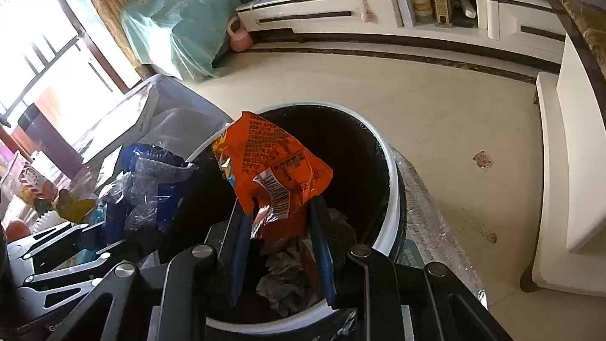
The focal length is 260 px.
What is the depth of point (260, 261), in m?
0.284
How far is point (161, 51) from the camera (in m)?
1.625
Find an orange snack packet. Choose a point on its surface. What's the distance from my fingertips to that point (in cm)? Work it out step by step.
Where the fingertips would meet: pixel (279, 208), depth ≈ 12.9 cm
Orange snack packet: pixel (268, 167), depth ≈ 11.2 cm
Forward = object depth - fingertip depth = 11.2 - 12.9 = -1.7 cm
Right of the fingertips ≈ -0.5 cm
Down from the fingertips ≈ -2.3 cm
Distance = √(forward² + right² + down²) = √((-1.7)² + (-0.5)² + (-2.3)²) = 2.9 cm
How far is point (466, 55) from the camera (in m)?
0.806
